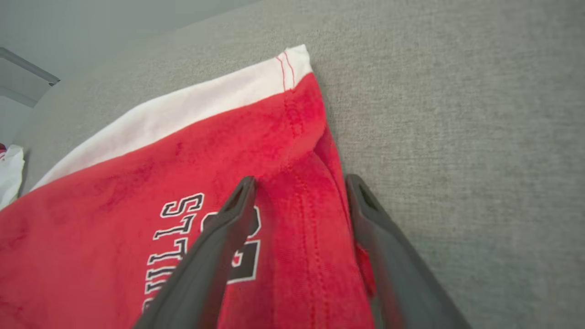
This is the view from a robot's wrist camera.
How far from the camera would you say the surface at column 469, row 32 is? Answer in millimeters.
Approximately 109 mm.

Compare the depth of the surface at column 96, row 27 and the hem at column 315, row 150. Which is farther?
That's the surface at column 96, row 27.

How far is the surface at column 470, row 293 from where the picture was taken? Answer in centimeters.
7.3 cm, roughly.

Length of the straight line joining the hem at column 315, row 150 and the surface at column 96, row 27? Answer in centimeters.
~77.2 cm

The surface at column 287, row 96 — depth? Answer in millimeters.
About 122 mm.

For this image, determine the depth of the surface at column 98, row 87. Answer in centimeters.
It's 25.6 cm away.

